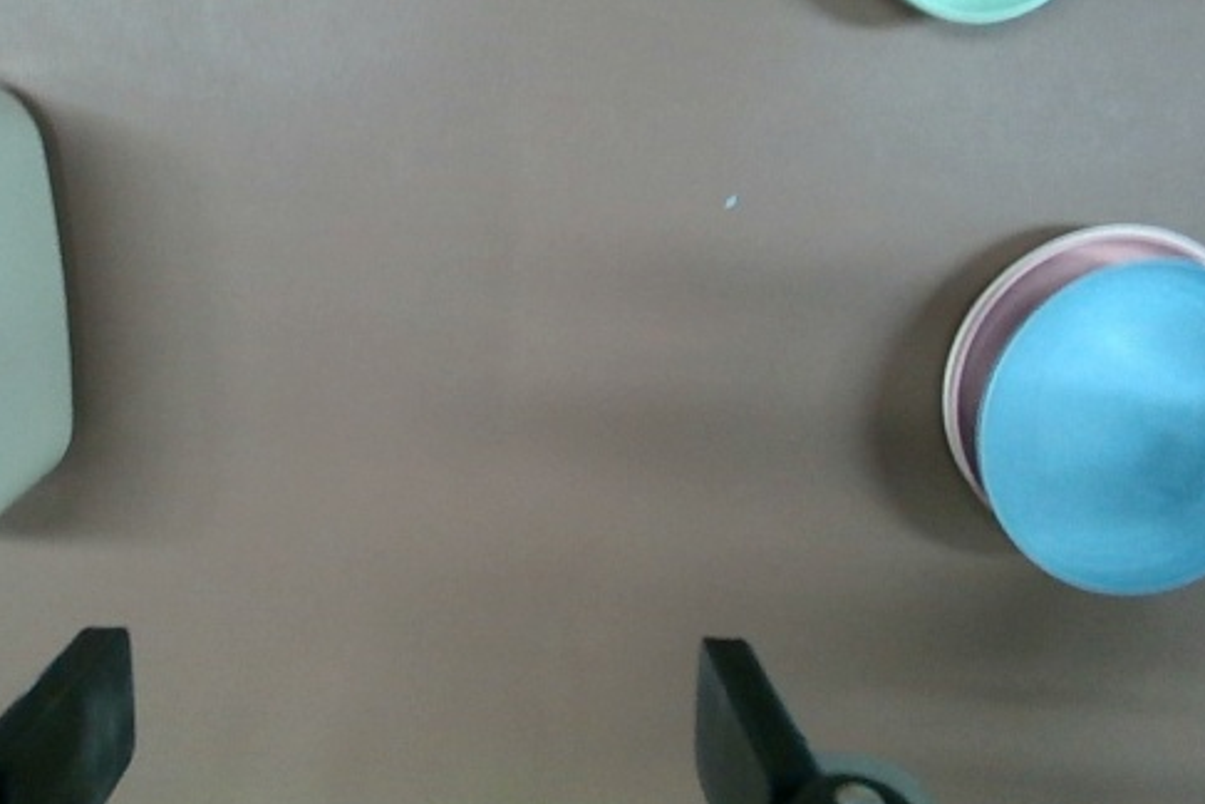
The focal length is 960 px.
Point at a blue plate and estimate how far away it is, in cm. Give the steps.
Location: (1121, 413)
Edge pixels: (1119, 266), (1119, 594)
Apparent size = 594 - 266 = 328 px
Physical size ~ 19.6 cm
Distance from the camera = focal length * physical size / apparent size = 960 * 19.6 / 328 = 57.4 cm
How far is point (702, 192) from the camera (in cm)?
58.7
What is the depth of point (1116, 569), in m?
0.57
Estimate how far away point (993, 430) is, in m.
0.58
